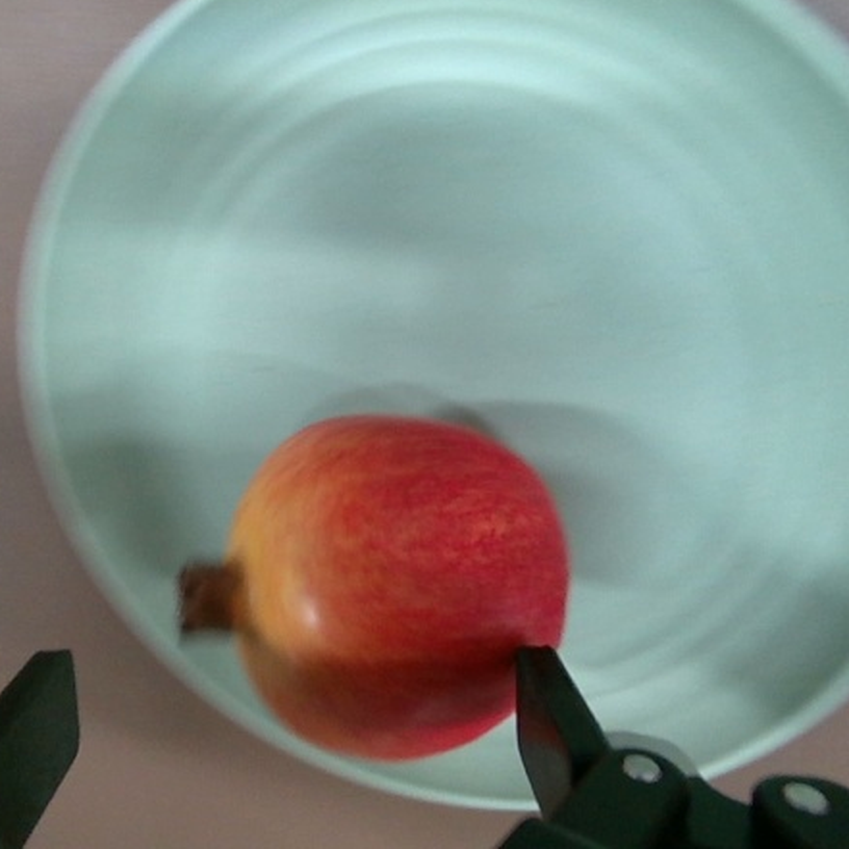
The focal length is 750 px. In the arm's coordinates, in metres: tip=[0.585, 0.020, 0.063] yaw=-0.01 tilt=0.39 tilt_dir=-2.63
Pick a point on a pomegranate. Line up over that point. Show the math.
Pomegranate: pixel (389, 578)
Where the gripper would land: (296, 661)
Offset right in the image ≈ 0.022 m
Offset up in the image ≈ 0.027 m
Image right, in the arm's axes = (cos(yaw), sin(yaw)) = (cos(-0.01), sin(-0.01)) = (1.000, -0.010)
Image up, in the arm's axes = (-sin(yaw), cos(yaw)) = (0.010, 1.000)
Move = offset right × image right + offset up × image up = 0.022 × (1.000, -0.010) + 0.027 × (0.010, 1.000) = (0.022, 0.027) m
Goal = tip + move = (0.585, 0.020) + (0.022, 0.027) = (0.607, 0.047) m
Distance to move = √(0.022² + 0.027²) = 0.035 m
Lined up to begin with (within 0.02 m)? 0.035 ≥ 0.02, so no
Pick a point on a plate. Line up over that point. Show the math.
Plate: pixel (497, 176)
Where the gripper would land: (296, 661)
Offset right in the image ≈ 0.029 m
Offset up in the image ≈ 0.101 m
Image right, in the arm's axes = (cos(yaw), sin(yaw)) = (cos(-0.01), sin(-0.01)) = (1.000, -0.010)
Image up, in the arm's axes = (-sin(yaw), cos(yaw)) = (0.010, 1.000)
Move = offset right × image right + offset up × image up = 0.029 × (1.000, -0.010) + 0.101 × (0.010, 1.000) = (0.030, 0.101) m
Goal = tip + move = (0.585, 0.020) + (0.030, 0.101) = (0.615, 0.121) m
Distance to move = √(0.030² + 0.101²) = 0.105 m
Lined up to begin with (within 0.02 m)? 0.105 ≥ 0.02, so no
